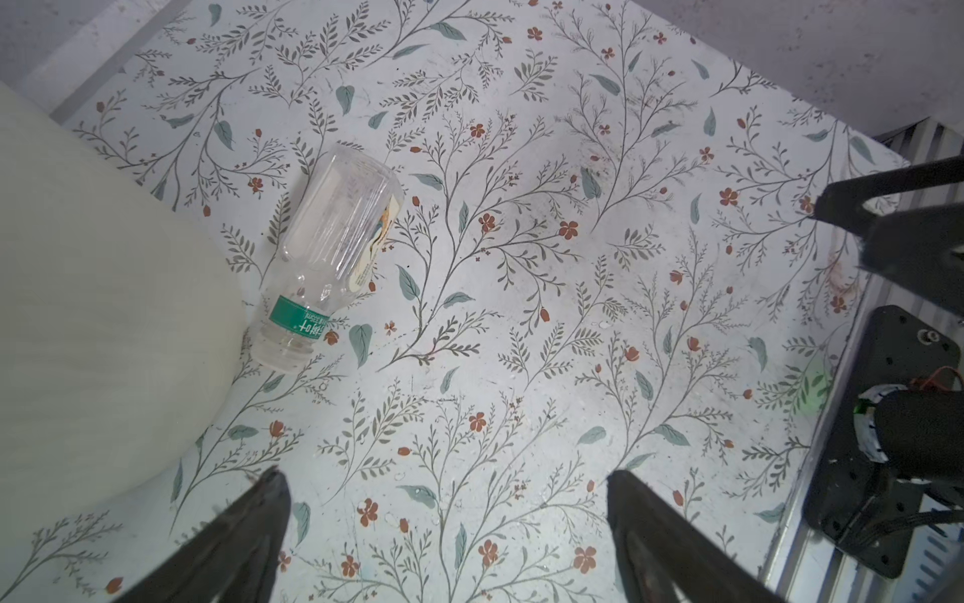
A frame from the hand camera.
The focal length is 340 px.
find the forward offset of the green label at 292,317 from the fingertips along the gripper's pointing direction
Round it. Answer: 0.15 m.
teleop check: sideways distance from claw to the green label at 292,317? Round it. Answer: Left: 0.11 m.
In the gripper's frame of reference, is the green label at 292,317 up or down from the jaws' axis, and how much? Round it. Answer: Down: 0.03 m.
